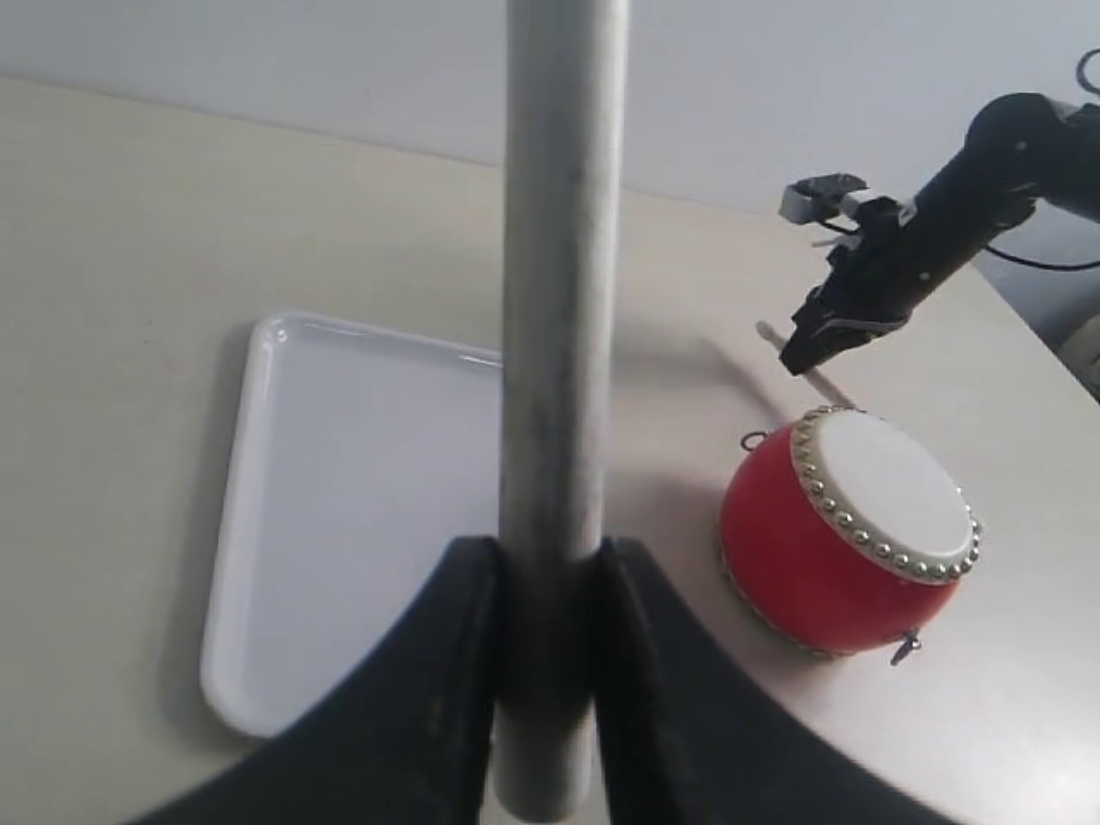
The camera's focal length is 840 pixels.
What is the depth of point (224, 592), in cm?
39.6
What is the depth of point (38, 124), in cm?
57.1
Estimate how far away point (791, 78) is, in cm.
78.3
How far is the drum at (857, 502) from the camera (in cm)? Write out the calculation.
Real span: about 14.5 cm
Endpoints: (771, 627), (905, 435)
Apparent span = sqrt((905 - 771)^2 + (627 - 435)^2) = 234 px
Distance from the camera = focal length * real span / apparent span = 840 * 14.5 / 234 = 52.1 cm
